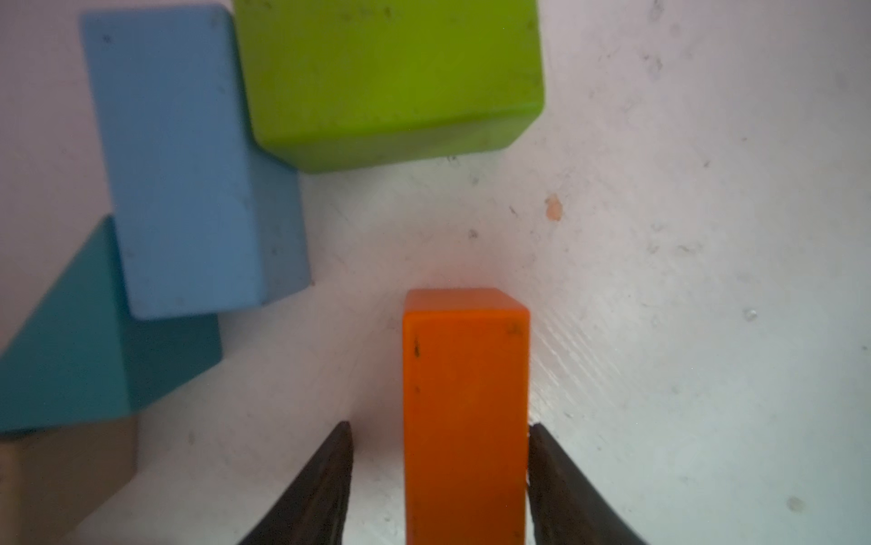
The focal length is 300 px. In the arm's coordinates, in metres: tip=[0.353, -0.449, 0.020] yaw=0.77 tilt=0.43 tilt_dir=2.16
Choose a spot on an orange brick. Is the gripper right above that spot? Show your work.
Orange brick: pixel (464, 387)
Spot straight below the gripper: (437, 439)
Gap right in the image ≈ 0.004 m
Gap up in the image ≈ 0.026 m
Image right, in the arm's axes = (cos(yaw), sin(yaw)) = (cos(0.77), sin(0.77)) = (0.718, 0.696)
Image up, in the arm's axes = (-sin(yaw), cos(yaw)) = (-0.696, 0.718)
Move = gap right * image right + gap up * image up = 0.004 * (0.718, 0.696) + 0.026 * (-0.696, 0.718) = (-0.015, 0.021) m
New position = tip + move = (0.353, -0.449) + (-0.015, 0.021) = (0.338, -0.428) m
Distance to move = sqrt((-0.015)^2 + 0.021^2) = 0.026 m
Lined up (within 0.02 m)? 0.026 >= 0.02, so no
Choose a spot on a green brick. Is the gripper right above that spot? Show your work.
Green brick: pixel (382, 82)
Spot straight below the gripper: (437, 439)
Gap right in the image ≈ -0.013 m
Gap up in the image ≈ 0.087 m
Image right, in the arm's axes = (cos(yaw), sin(yaw)) = (cos(0.77), sin(0.77)) = (0.718, 0.696)
Image up, in the arm's axes = (-sin(yaw), cos(yaw)) = (-0.696, 0.718)
Move = gap right * image right + gap up * image up = -0.013 * (0.718, 0.696) + 0.087 * (-0.696, 0.718) = (-0.070, 0.053) m
New position = tip + move = (0.353, -0.449) + (-0.070, 0.053) = (0.283, -0.396) m
Distance to move = sqrt((-0.070)^2 + 0.053^2) = 0.088 m
Lined up (within 0.02 m)? 0.088 >= 0.02, so no
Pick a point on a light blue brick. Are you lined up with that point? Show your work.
Light blue brick: pixel (204, 195)
Spot straight below the gripper: (437, 439)
Gap right in the image ≈ -0.050 m
Gap up in the image ≈ 0.065 m
Image right, in the arm's axes = (cos(yaw), sin(yaw)) = (cos(0.77), sin(0.77)) = (0.718, 0.696)
Image up, in the arm's axes = (-sin(yaw), cos(yaw)) = (-0.696, 0.718)
Move = gap right * image right + gap up * image up = -0.050 * (0.718, 0.696) + 0.065 * (-0.696, 0.718) = (-0.081, 0.012) m
New position = tip + move = (0.353, -0.449) + (-0.081, 0.012) = (0.272, -0.437) m
Distance to move = sqrt((-0.081)^2 + 0.012^2) = 0.082 m
Lined up (within 0.02 m)? 0.082 >= 0.02, so no
